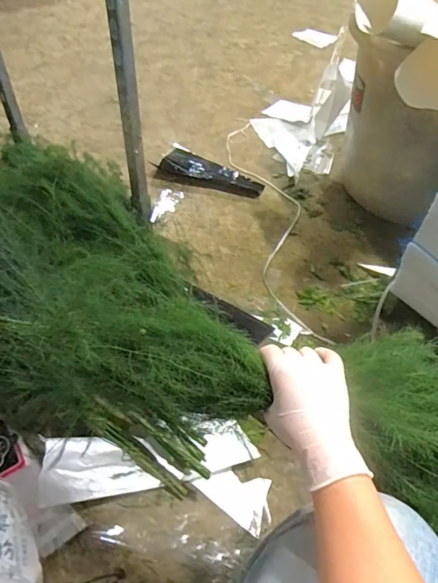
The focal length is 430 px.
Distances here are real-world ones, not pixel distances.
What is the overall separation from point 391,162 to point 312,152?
1.665 feet

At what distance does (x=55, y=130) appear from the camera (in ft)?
6.020

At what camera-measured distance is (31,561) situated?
0.730 metres

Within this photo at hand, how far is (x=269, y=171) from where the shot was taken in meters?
1.739

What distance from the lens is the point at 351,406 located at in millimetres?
461

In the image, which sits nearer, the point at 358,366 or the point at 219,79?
the point at 358,366

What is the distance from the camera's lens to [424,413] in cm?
44.5

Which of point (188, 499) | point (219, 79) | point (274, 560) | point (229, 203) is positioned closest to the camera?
point (274, 560)

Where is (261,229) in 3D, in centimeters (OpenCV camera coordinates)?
(15.0, -21.7, 150.1)

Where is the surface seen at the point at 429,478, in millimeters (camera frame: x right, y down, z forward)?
(220, 196, 447)

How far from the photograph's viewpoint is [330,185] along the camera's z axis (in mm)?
1667

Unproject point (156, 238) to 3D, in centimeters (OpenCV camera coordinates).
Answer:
(-18.6, -15.7, 127.5)

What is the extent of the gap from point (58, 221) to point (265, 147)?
110.7 cm

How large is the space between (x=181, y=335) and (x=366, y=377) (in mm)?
209

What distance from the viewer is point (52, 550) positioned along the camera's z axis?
0.848 meters

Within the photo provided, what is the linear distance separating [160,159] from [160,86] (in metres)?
0.618

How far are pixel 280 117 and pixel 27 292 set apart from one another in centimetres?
153.9

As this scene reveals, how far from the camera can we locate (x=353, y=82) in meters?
1.439

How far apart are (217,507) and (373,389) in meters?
0.605

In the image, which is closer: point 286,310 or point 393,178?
point 286,310

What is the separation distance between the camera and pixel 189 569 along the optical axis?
85.6cm

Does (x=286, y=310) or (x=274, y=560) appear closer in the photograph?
(x=274, y=560)

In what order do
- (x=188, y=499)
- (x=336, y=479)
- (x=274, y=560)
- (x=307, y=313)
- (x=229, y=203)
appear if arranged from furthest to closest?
(x=229, y=203) > (x=307, y=313) > (x=188, y=499) > (x=274, y=560) > (x=336, y=479)
